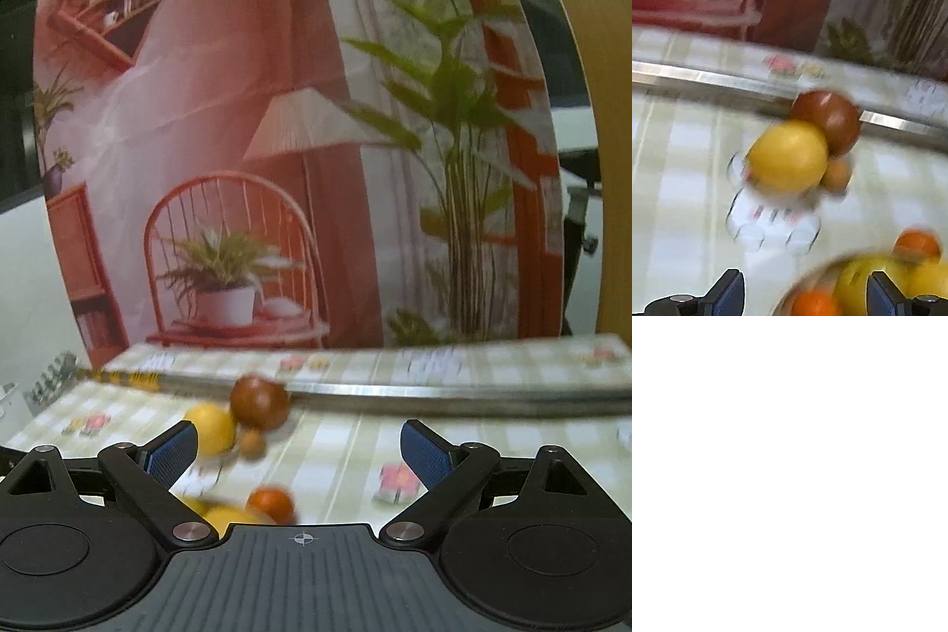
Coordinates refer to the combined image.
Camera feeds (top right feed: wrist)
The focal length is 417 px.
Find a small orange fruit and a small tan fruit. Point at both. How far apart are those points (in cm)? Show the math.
Small orange fruit: at (916, 245), depth ≈ 28.8 cm
Small tan fruit: at (838, 174), depth ≈ 33.2 cm
Difference in the image plane ≈ 7.4 cm
Depth difference = 33.2 - 28.8 = 4.4 cm
Distance = sqrt(difference in the image plane^2 + depth difference^2) = sqrt(7.4^2 + 4.4^2) = 8.6 cm
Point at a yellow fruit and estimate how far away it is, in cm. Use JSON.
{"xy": [790, 157], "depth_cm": 29.8}
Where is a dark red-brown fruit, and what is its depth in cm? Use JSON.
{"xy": [828, 119], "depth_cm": 33.4}
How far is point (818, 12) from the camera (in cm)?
66.0
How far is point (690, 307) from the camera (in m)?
0.096
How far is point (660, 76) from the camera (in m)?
0.359
